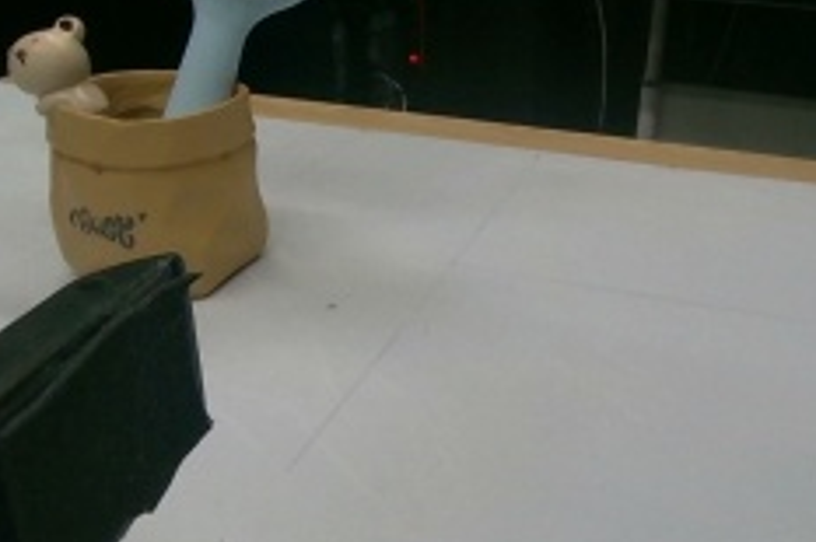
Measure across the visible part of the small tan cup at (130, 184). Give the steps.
True size: about 7.8 cm
Edges: (49, 188), (252, 179)
Apparent size = sqrt((252 - 49)^2 + (188 - 179)^2) = 203 px
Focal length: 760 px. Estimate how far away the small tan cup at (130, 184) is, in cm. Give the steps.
Depth = focal length * true size / apparent size = 760 * 7.8 / 203 = 29.2 cm
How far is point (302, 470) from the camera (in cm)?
22.7
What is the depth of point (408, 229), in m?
0.372
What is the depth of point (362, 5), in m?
1.918
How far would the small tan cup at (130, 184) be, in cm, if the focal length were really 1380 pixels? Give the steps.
Depth = focal length * true size / apparent size = 1380 * 7.8 / 203 = 53.0 cm
